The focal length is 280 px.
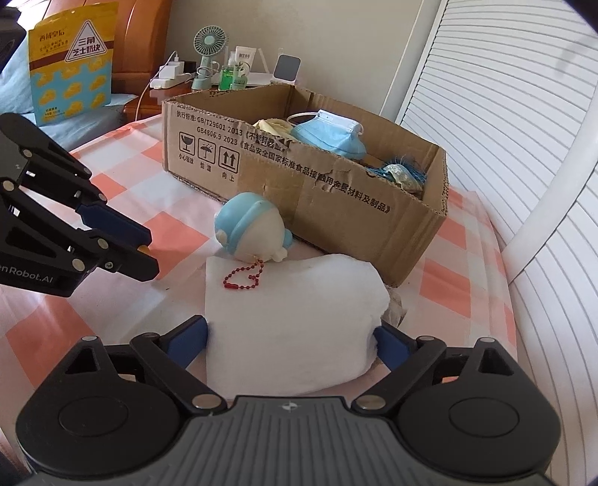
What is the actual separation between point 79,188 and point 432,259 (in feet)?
0.988

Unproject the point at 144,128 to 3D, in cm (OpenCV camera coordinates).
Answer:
(-20.4, -17.9, 32.4)

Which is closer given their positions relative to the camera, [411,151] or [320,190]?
[320,190]

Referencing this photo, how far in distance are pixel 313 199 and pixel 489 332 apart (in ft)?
0.644

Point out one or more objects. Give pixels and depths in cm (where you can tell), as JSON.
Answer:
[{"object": "fan", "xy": [209, 45], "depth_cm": 62.0}, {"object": "yellow snack bag", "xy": [71, 56]}, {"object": "red bead chain", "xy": [245, 279]}, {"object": "folded white cloth", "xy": [292, 321], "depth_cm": 14.9}, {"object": "cardboard box", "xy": [336, 186], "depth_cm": 18.2}]

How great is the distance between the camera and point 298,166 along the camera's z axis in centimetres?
18.6

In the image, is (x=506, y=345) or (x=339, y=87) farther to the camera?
(x=339, y=87)

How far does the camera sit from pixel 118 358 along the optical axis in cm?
7.5

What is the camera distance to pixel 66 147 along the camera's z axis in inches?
16.71

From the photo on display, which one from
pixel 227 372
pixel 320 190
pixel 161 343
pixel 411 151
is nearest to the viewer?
pixel 161 343

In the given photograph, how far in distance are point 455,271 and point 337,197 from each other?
0.160 meters

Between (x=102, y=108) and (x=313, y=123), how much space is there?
645 mm

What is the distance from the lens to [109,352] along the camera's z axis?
0.247 feet

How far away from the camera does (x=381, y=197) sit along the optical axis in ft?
0.560

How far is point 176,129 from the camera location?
21.7 centimetres

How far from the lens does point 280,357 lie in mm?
133

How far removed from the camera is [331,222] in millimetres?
200

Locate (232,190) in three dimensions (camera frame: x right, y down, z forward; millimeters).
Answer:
(-48, -56, 228)
